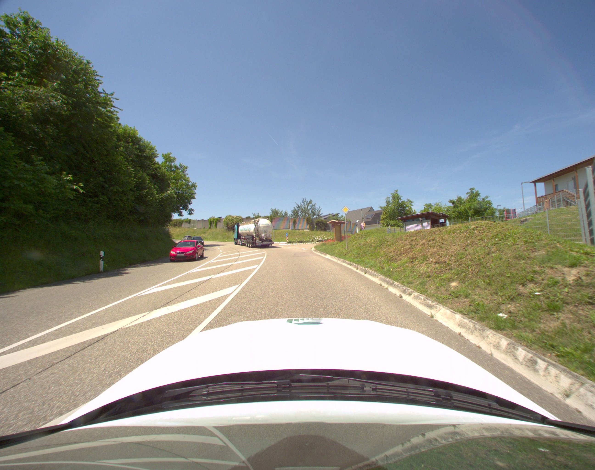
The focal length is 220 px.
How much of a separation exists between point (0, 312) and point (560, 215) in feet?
91.8

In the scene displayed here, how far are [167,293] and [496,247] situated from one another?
27.3 ft

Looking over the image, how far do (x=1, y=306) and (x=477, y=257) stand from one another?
11395mm

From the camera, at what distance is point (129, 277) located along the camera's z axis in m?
9.27

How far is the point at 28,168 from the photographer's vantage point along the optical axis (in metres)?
9.29

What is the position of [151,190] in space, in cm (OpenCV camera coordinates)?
(-1456, -411, 2154)

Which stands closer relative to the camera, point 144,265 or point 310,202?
point 144,265

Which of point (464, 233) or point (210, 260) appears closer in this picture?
point (464, 233)

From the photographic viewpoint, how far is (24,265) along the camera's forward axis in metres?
8.69

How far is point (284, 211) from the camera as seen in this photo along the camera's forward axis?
6532 centimetres

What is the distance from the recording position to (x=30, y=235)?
9.77m

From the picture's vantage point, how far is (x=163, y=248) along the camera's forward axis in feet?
73.2

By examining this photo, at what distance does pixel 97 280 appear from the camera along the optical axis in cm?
895

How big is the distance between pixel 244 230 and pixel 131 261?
1954cm

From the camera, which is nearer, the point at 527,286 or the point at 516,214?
the point at 527,286

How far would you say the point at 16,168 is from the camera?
353 inches

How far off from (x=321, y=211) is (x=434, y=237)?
4946 cm

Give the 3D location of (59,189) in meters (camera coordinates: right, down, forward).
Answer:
(-11.60, -2.07, 10.65)

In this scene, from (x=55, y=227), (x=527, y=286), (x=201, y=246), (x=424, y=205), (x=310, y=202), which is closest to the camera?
(x=527, y=286)

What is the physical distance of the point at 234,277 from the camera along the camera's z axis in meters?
8.25

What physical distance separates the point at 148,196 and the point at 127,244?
19.8ft

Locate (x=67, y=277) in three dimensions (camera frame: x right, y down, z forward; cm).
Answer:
(-979, 181, 929)

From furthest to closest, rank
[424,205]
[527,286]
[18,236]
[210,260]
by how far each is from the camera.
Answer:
1. [424,205]
2. [210,260]
3. [18,236]
4. [527,286]
